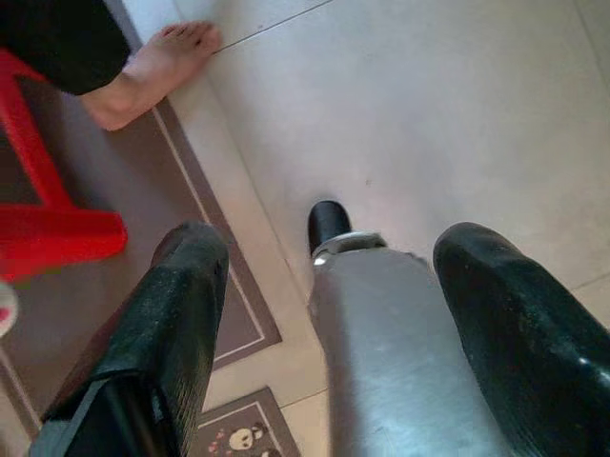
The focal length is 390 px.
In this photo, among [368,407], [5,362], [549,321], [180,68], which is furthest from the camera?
[5,362]

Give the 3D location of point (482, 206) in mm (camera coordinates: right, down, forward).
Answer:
(277, -31, 617)

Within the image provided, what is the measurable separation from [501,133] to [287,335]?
473mm

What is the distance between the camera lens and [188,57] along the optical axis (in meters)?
0.566

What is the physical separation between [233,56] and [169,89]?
113mm

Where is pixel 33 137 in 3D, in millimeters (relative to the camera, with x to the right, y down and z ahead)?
(-373, -119, 526)

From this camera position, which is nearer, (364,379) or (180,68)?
(364,379)

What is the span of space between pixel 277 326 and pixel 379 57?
45.9 cm

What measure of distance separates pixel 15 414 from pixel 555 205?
0.952 metres

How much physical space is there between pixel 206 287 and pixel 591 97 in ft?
2.435

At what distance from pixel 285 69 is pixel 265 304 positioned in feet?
1.232

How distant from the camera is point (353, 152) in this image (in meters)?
0.613

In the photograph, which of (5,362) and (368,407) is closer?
(368,407)

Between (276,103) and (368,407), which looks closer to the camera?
(368,407)

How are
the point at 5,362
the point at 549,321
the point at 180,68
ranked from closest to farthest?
the point at 549,321, the point at 180,68, the point at 5,362

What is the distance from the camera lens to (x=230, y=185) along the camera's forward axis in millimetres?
623

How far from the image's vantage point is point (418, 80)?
1.980ft

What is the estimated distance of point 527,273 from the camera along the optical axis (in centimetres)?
6.9

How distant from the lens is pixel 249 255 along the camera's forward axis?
2.081ft

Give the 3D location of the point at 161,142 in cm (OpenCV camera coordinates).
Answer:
(-23.3, -13.2, 61.6)

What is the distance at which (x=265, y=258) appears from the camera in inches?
24.98

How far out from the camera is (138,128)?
0.613m

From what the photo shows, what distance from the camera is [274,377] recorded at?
655 millimetres
